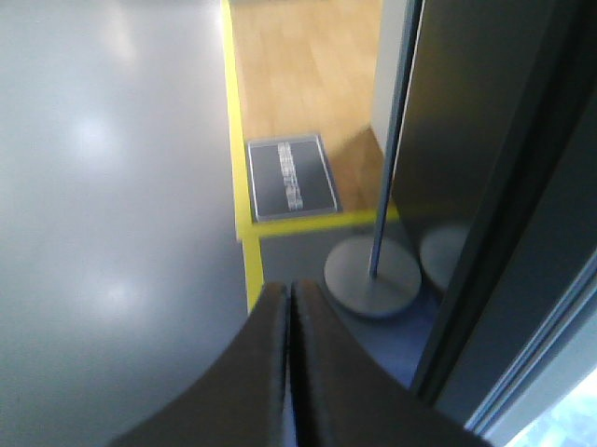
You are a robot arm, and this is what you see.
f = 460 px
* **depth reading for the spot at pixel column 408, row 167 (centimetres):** 128
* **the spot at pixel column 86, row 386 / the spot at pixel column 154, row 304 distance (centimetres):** 26
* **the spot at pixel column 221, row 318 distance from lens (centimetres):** 131
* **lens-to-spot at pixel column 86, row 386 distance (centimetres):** 121
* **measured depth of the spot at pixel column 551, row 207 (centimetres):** 27
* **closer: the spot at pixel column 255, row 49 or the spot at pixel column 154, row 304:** spot at pixel column 154, row 304
